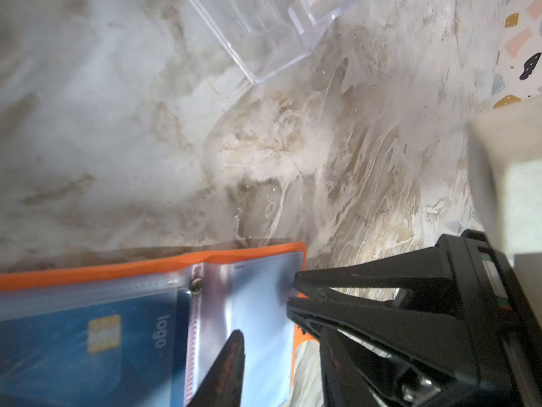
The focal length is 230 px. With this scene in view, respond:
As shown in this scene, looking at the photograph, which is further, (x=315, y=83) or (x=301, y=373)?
(x=301, y=373)

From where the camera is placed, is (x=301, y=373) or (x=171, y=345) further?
(x=301, y=373)

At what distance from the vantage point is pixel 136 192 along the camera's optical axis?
8.9 cm

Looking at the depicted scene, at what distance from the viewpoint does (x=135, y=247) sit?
91 mm

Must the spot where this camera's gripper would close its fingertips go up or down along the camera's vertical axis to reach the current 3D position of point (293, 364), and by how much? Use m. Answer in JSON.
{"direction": "down", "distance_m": 0.051}

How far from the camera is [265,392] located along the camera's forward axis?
134 millimetres

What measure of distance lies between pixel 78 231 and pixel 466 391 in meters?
0.14

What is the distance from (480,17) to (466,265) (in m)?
0.41

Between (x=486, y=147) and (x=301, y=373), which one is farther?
(x=301, y=373)

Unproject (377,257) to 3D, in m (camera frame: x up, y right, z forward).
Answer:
(-0.052, 0.107, 0.222)

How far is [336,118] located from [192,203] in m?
0.11

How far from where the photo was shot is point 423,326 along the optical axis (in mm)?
88

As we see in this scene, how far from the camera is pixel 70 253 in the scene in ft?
0.26

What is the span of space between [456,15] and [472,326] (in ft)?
1.11

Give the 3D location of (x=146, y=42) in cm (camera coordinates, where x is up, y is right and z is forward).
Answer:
(5.3, -4.4, 8.6)

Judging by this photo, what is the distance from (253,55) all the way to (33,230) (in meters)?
0.10

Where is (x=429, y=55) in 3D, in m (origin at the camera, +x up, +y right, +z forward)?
(0.142, 0.165, 0.235)

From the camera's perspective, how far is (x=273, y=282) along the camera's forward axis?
129 millimetres

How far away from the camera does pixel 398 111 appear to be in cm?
20.8

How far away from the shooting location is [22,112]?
7.0 centimetres

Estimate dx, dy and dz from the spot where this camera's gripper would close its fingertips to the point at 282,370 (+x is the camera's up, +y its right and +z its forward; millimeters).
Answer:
(-45, 4, 51)

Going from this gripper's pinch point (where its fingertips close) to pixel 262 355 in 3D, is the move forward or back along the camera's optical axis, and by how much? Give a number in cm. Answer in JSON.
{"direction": "forward", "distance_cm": 3.8}

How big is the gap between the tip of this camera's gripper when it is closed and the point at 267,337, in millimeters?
44

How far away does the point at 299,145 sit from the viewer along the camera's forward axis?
5.40 inches

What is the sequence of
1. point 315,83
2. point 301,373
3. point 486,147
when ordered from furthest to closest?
point 301,373 → point 315,83 → point 486,147

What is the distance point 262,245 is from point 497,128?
105 mm

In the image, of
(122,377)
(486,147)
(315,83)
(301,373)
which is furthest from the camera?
(301,373)
